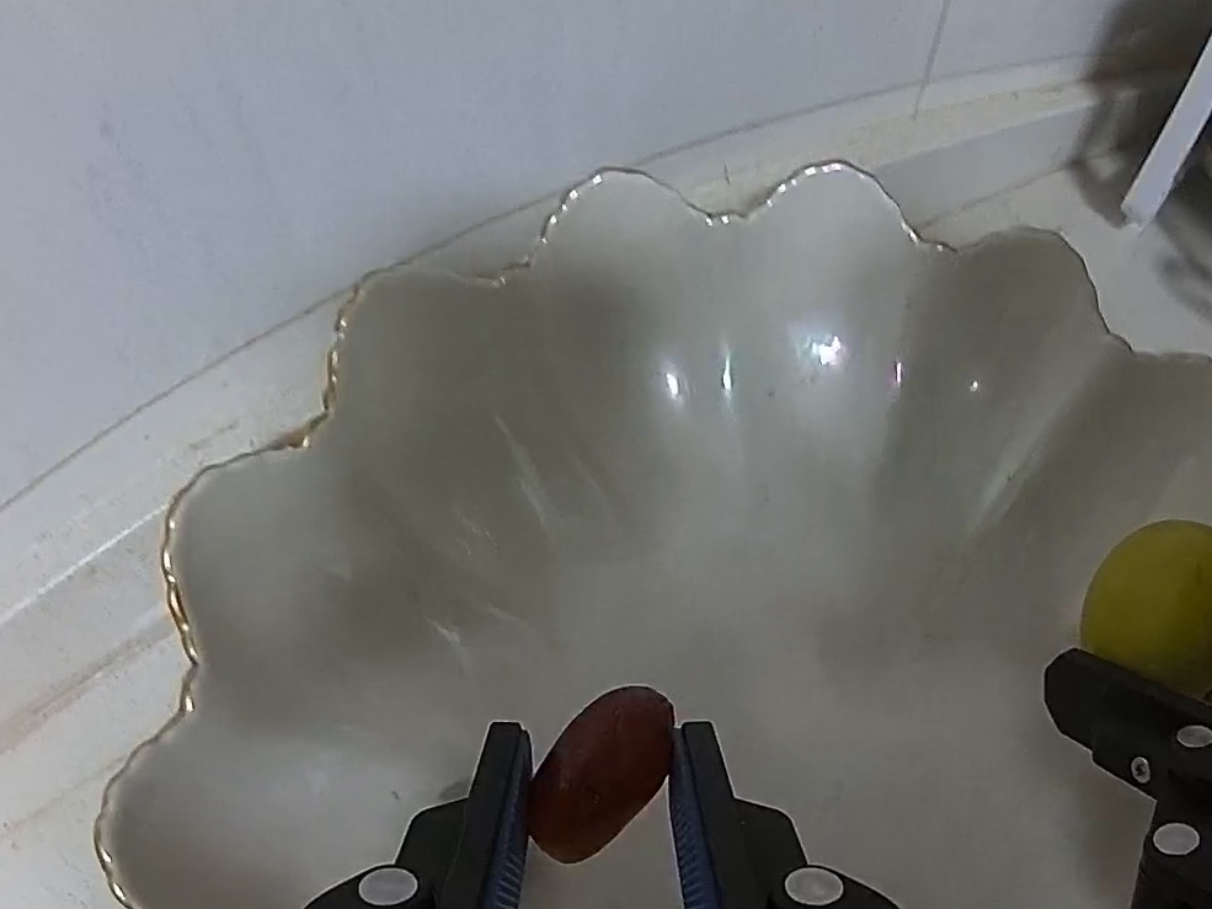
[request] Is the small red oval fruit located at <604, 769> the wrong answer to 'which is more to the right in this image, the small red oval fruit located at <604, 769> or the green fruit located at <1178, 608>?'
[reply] yes
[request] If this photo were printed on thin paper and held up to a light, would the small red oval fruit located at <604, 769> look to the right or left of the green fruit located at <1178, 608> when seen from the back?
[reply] right
